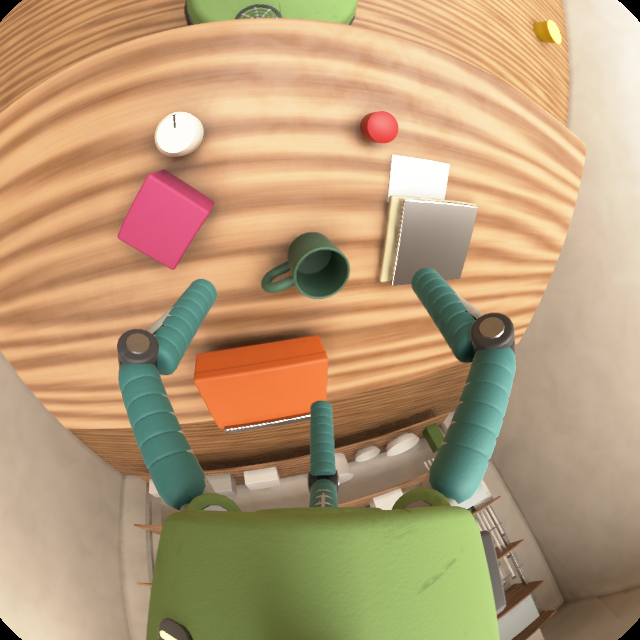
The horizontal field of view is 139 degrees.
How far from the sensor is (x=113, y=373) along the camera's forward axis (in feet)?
1.088

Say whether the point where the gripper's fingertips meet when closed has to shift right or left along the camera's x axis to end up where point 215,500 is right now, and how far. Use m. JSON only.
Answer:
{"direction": "left", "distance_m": 0.022}

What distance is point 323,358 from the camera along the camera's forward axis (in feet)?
1.058

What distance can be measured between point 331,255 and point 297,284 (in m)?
0.073

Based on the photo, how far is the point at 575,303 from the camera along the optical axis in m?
1.306

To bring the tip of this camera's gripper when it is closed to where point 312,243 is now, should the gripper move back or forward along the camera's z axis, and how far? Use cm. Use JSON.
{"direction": "forward", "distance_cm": 13.0}

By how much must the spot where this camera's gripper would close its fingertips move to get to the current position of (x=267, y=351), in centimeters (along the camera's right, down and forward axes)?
(-6.5, 3.3, 20.0)

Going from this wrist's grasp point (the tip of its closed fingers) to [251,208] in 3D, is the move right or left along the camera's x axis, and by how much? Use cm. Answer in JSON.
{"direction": "left", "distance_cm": 7.2}

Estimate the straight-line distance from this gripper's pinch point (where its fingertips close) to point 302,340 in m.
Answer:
0.220

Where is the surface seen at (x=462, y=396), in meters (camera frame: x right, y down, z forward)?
(0.038, 0.020, 0.061)

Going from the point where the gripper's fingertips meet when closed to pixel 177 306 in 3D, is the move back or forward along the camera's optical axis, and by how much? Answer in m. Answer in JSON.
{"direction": "back", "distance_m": 0.040}

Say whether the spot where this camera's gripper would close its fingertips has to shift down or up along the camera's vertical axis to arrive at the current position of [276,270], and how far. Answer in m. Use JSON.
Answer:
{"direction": "up", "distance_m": 0.063}

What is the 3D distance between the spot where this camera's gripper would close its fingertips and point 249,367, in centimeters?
20.2

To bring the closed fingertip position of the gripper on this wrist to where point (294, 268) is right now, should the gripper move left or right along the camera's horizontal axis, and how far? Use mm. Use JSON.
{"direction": "left", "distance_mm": 23}

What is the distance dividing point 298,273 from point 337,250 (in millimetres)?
71

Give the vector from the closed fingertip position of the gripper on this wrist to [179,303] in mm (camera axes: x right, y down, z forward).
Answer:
(-52, -14, -39)

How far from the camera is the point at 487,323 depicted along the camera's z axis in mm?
67

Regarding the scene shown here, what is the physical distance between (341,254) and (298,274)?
0.068m

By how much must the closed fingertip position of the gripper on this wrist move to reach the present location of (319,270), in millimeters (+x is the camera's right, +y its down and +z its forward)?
(1, -69, 193)

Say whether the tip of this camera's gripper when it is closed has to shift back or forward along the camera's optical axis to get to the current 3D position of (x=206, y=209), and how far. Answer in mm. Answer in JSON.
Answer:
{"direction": "forward", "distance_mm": 75}
